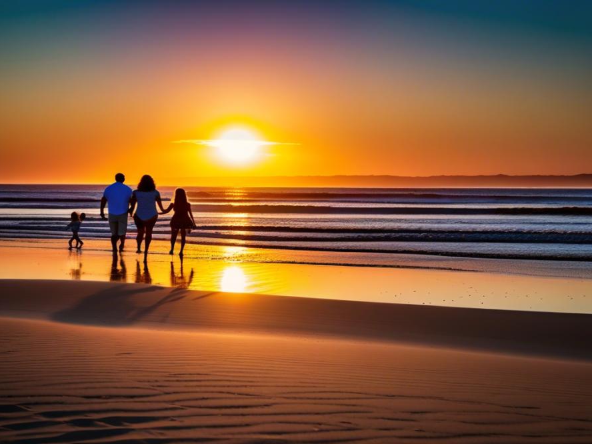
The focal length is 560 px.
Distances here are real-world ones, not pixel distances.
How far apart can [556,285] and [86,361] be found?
10632 mm

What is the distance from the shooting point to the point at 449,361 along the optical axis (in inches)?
246

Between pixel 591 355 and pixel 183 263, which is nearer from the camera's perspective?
pixel 591 355

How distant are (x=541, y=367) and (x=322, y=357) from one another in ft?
7.92

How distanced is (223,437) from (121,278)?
9179 mm

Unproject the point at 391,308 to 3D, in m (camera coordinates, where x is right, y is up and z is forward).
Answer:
(1.58, -1.44, 9.43)

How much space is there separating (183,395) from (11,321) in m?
4.22

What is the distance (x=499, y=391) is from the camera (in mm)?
4943

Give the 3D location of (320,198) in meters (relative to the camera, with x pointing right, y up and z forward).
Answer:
(3.38, 3.29, 78.67)

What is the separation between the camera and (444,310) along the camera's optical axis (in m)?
9.33

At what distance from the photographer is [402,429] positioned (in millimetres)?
3853

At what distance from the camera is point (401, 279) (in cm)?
1306

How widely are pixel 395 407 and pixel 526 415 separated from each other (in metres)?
0.98

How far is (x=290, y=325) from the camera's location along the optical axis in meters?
8.21

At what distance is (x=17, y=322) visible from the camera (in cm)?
737

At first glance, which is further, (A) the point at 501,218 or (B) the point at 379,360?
(A) the point at 501,218

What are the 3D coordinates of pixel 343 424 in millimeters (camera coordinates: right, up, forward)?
(325, -1399, 3910)

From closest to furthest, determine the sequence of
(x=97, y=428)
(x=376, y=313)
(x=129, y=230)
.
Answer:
(x=97, y=428) → (x=376, y=313) → (x=129, y=230)

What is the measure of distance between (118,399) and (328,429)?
5.26ft

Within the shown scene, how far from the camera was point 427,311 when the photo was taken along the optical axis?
930 centimetres

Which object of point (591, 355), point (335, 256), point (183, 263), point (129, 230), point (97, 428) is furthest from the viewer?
point (129, 230)

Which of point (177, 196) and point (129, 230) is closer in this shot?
point (177, 196)

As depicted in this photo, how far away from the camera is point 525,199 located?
70.5 m
